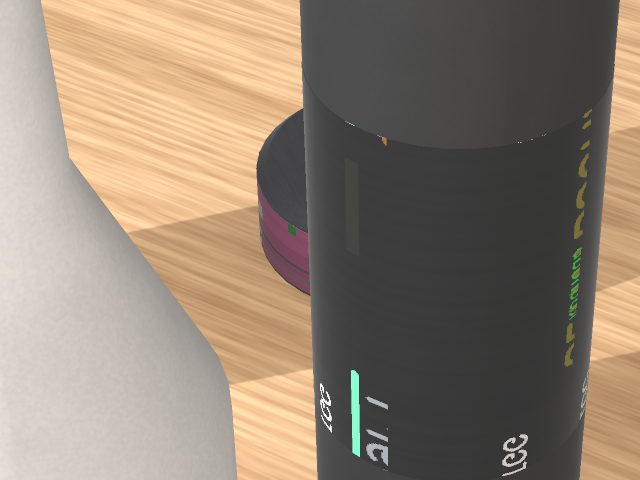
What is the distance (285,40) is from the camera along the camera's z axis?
2.485 feet

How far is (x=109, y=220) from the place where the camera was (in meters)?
0.312

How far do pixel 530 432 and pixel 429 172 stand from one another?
0.308 feet

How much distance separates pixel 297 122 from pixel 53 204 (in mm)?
363

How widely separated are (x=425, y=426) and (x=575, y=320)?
0.047m

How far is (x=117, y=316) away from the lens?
307 millimetres

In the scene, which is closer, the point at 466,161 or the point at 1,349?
the point at 1,349

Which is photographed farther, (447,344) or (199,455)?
(447,344)

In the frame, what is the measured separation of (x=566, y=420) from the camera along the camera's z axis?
52.6cm

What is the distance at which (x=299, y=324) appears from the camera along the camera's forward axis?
0.631m

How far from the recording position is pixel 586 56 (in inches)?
17.68

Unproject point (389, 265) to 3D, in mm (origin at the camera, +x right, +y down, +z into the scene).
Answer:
(17, 6, 478)

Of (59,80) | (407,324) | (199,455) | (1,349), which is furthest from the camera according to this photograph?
(59,80)

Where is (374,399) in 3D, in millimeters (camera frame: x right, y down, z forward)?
(14, 41, 510)

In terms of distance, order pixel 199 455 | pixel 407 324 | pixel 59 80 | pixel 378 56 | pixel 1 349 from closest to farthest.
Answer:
pixel 1 349
pixel 199 455
pixel 378 56
pixel 407 324
pixel 59 80

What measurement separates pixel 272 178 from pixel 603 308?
0.375ft

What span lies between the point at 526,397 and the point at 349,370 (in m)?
0.046

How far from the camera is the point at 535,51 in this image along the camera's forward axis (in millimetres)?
437

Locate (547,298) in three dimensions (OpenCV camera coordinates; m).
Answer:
(0.056, 0.015, 0.488)

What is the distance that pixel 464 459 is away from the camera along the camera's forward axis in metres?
0.515

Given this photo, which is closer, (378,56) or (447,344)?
(378,56)

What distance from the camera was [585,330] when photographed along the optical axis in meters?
0.514
